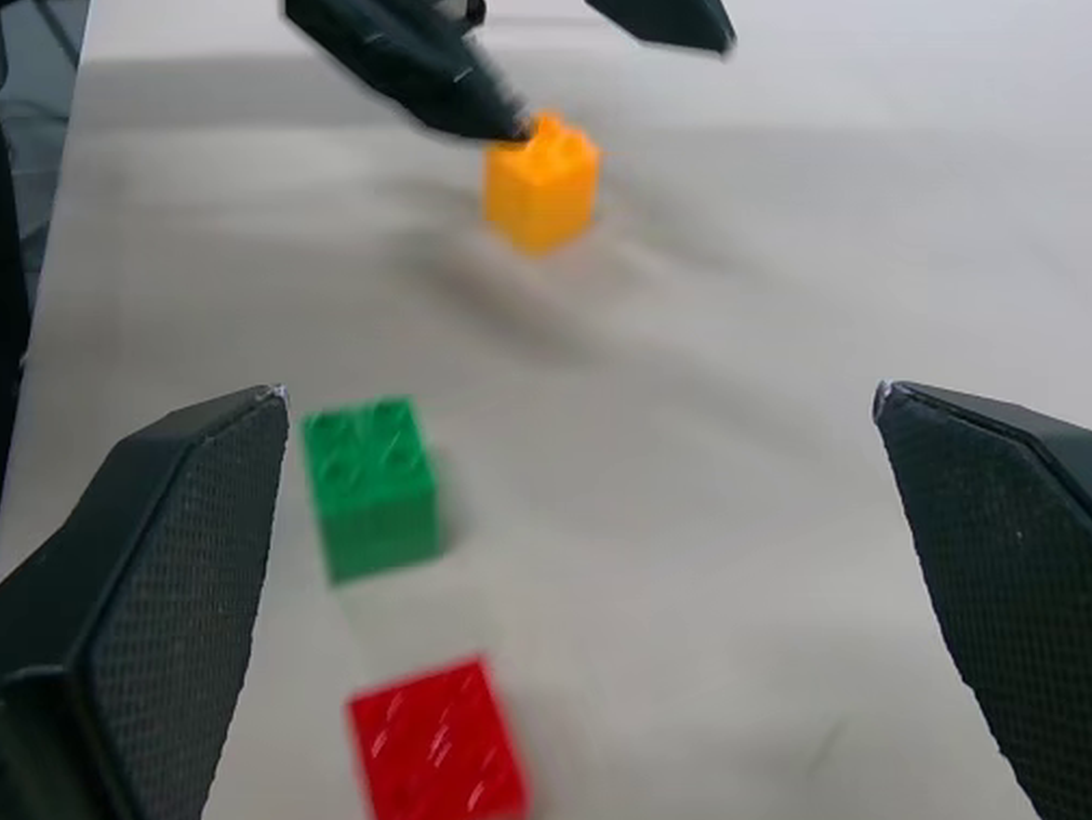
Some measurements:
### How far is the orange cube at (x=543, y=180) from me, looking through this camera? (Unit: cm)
Depth: 28.8 centimeters.

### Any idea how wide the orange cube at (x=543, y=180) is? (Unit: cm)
4.0 centimeters

